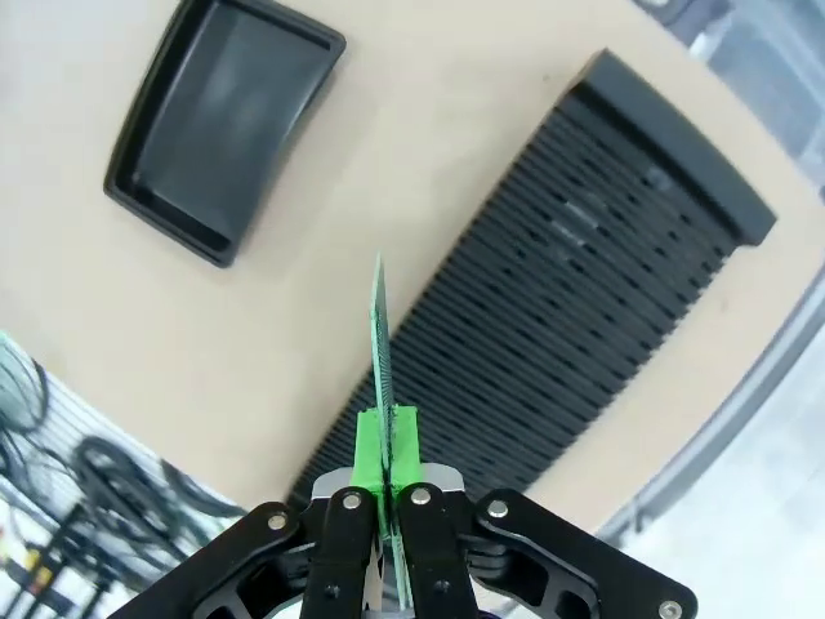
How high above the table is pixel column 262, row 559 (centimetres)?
28.0 centimetres.

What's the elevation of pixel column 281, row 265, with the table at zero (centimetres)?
0.0 centimetres.

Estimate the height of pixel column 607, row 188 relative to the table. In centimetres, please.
2.2 centimetres.

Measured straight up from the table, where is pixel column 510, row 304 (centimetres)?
2.1 centimetres.

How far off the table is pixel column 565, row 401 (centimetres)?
2.2 centimetres.

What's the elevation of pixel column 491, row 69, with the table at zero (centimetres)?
0.0 centimetres.

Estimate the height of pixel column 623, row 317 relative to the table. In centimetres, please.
2.2 centimetres.

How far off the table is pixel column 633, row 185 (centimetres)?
2.3 centimetres.

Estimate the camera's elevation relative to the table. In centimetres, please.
34.0 centimetres.

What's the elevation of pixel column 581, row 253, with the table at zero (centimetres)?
2.2 centimetres.

